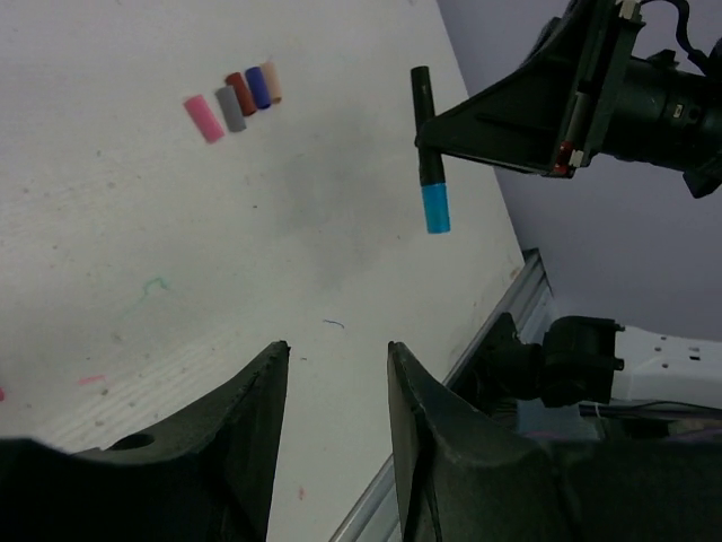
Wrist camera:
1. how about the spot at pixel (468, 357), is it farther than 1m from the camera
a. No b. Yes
a.
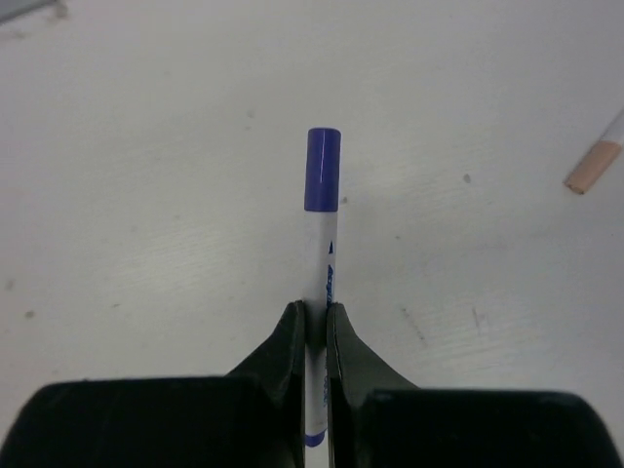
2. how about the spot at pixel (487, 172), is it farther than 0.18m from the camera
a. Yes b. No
a.
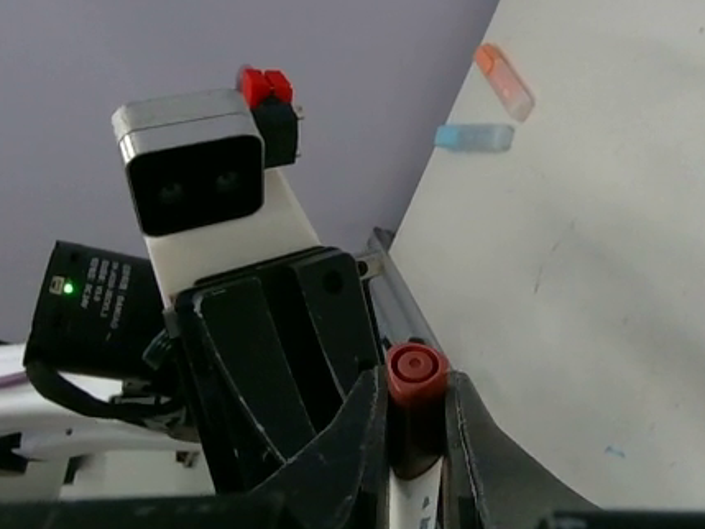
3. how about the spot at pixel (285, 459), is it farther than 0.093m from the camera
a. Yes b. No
a.
